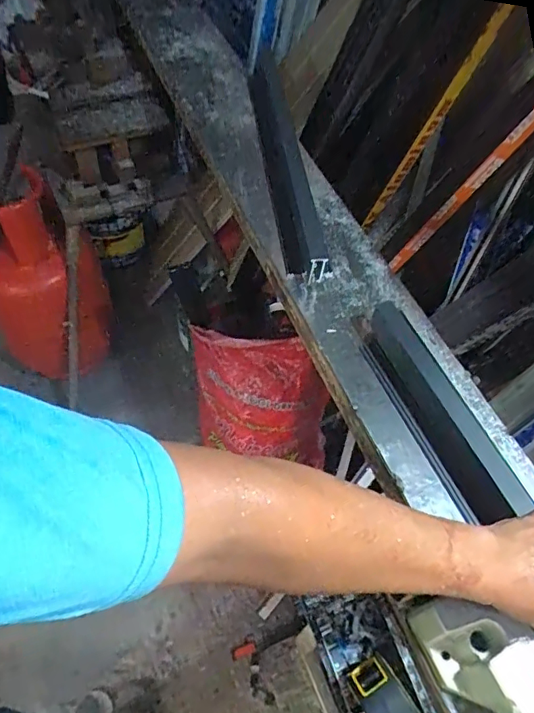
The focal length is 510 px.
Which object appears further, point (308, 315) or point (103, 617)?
point (103, 617)

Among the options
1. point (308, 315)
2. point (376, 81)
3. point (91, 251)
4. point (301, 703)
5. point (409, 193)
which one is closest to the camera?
point (308, 315)

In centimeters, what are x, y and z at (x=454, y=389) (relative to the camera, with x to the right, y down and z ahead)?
(21.1, 3.8, 57.9)

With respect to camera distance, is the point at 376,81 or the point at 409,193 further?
the point at 409,193

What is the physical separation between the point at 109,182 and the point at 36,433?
3.177ft

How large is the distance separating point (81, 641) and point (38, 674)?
0.106 meters

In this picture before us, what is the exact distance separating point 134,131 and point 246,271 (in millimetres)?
348

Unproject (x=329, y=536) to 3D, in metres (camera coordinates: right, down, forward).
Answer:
(0.036, 0.103, 0.294)

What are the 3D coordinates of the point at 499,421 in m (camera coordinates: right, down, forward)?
(0.254, 0.071, 0.562)

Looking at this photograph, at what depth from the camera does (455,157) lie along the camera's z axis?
82.4 centimetres

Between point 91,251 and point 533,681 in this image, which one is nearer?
point 533,681

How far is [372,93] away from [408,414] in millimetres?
507

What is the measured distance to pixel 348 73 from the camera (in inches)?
29.31

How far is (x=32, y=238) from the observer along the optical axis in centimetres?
110.6

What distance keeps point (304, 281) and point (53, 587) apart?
0.503 m

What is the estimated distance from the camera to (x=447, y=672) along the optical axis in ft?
1.574

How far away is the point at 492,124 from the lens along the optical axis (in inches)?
31.41

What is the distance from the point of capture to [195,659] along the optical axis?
1.177 metres

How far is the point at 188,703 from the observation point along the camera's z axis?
1.137m

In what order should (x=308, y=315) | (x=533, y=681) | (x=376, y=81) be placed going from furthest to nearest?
(x=376, y=81)
(x=308, y=315)
(x=533, y=681)

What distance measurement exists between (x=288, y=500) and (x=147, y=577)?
3.33 inches

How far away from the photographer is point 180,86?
3.399ft

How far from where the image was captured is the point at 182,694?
3.755ft
